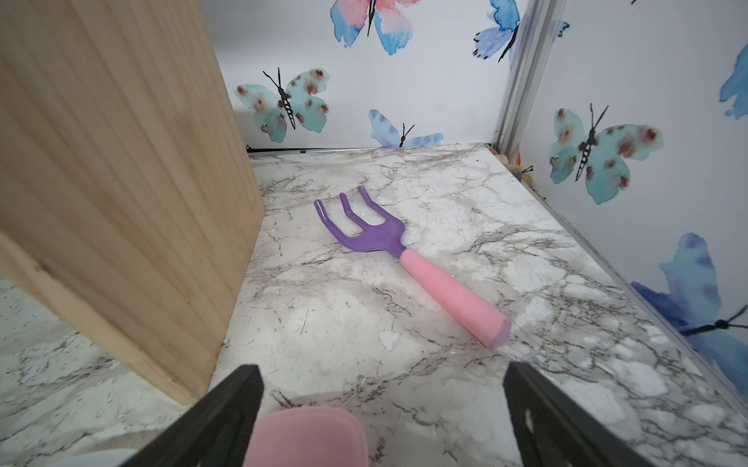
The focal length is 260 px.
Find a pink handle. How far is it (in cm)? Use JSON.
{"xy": [489, 325], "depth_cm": 18.7}
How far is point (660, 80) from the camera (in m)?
0.25
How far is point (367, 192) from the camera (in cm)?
34.6
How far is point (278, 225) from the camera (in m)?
0.30
